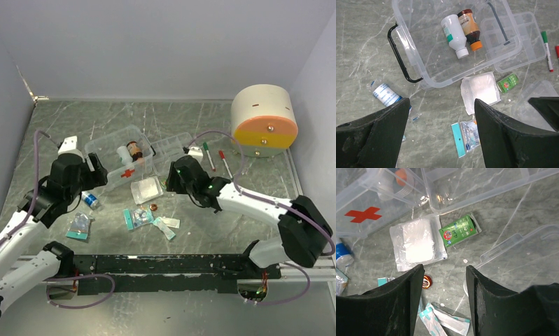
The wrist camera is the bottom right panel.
Prompt: Say how far the tool tip is from the small red ball at pixel (427,281).
Response: 123 mm

Prompt: How far should I advance the hand so its fingertips are level with the green packet at pixel (459,231)?
Response: 80 mm

Prompt: I need to center on the green packet at pixel (459,231). Shift left or right?
Response: right

